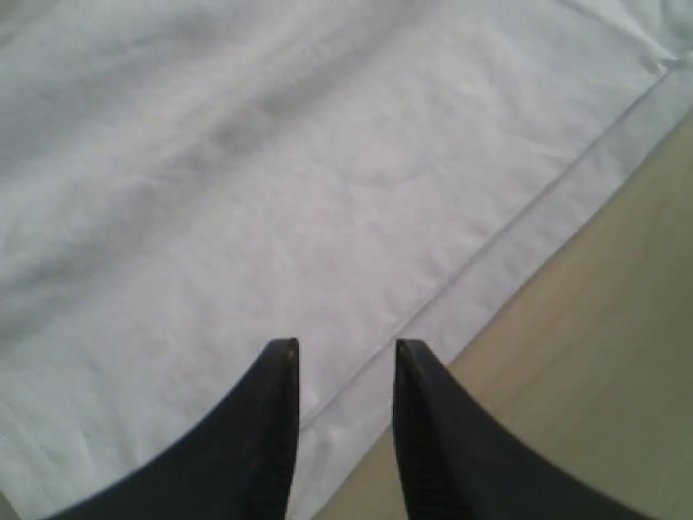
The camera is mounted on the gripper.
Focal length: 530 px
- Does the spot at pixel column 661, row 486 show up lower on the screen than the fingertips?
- Yes.
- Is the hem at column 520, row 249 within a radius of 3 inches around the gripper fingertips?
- No.
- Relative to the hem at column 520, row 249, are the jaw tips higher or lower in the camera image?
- Lower.
